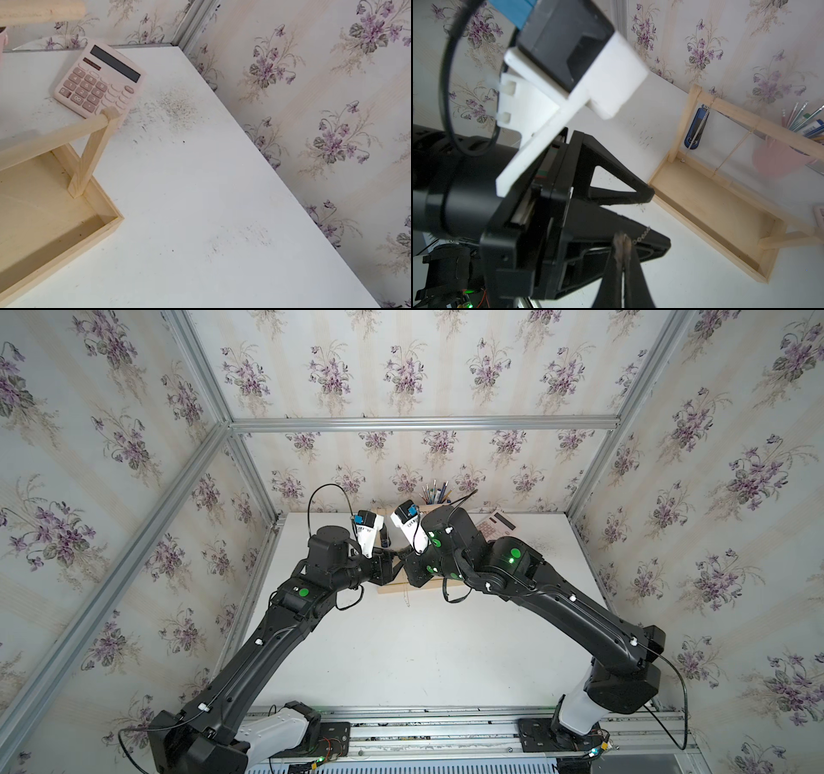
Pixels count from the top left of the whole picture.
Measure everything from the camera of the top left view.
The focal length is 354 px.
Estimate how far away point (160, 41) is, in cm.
87.4
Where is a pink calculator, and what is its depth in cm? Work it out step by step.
Location: (101, 85)
Edge pixels: (70, 65), (132, 103)
Span in pixels = √((132 - 70)² + (103 - 65)²) = 73 px
Actual span ≈ 12.0 cm
Distance = focal length × actual span / span in pixels = 354 × 12.0 / 73 = 58.2 cm
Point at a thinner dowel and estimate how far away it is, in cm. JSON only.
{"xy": [47, 143], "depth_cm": 33.1}
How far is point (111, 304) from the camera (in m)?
0.43
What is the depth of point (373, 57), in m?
0.65
